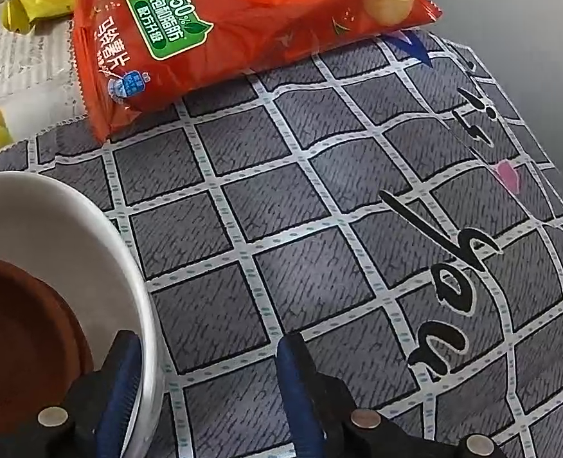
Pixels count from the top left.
Compute the norm of the vector from the point at (x=232, y=22) to the point at (x=465, y=351). (Unit: centimeters)
Answer: 16.7
Tell me which of the point at (x=465, y=351) and the point at (x=98, y=20) sits nearer to the lens.
Answer: point at (x=465, y=351)
What's the straight distance from the point at (x=32, y=53) over to the point at (x=455, y=320)? (Unit: centimeters)
Answer: 29.9
What is the depth value of the point at (x=33, y=157)? (Unit: centimeters)
Answer: 17.3
Find the distance between the point at (x=32, y=53) and the camera. (Unit: centimeters)
Answer: 22.1
Estimate, in the real 3D scene, the distance from the point at (x=33, y=157) to the point at (x=471, y=191). (Unit: centimeters)
Answer: 21.4
